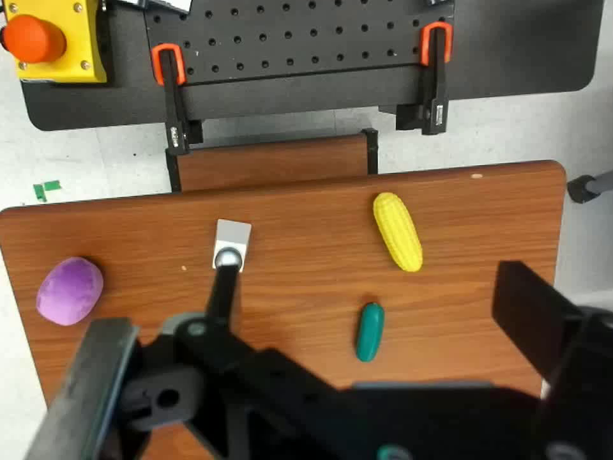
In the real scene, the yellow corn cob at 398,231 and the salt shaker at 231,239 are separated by 161 mm, point to point.
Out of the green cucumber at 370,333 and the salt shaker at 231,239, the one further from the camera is the green cucumber.
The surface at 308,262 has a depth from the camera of 510 mm.
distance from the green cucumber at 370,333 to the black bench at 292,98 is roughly 267 mm
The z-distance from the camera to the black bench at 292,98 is 480 mm.
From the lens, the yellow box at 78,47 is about 418 mm away.
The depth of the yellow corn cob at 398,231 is 459 mm.
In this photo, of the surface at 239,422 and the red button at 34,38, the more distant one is the red button at 34,38.
